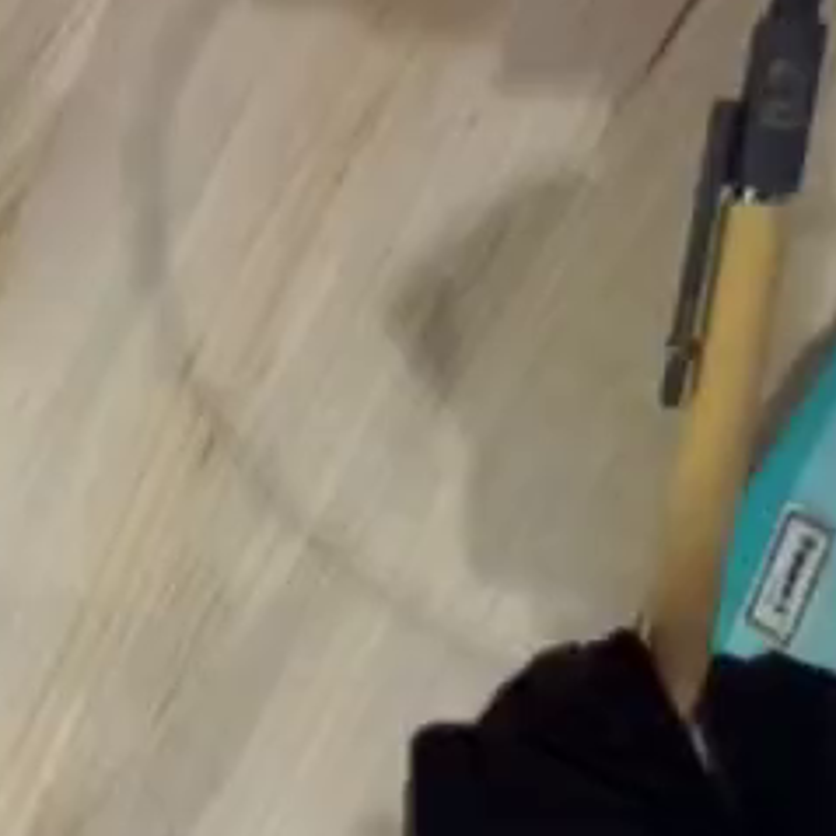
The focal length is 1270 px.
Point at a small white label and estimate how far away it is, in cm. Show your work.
Pixel: (799, 554)
Edges: (768, 635), (811, 520)
Span in the image = sqrt((811 - 768)**2 + (635 - 520)**2) = 123 px
True span ~ 3.1 cm
Distance = focal length * true span / span in the image = 1270 * 3.1 / 123 = 32.0 cm
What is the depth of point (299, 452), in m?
0.383
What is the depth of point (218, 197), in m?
0.365
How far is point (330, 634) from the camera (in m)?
0.398
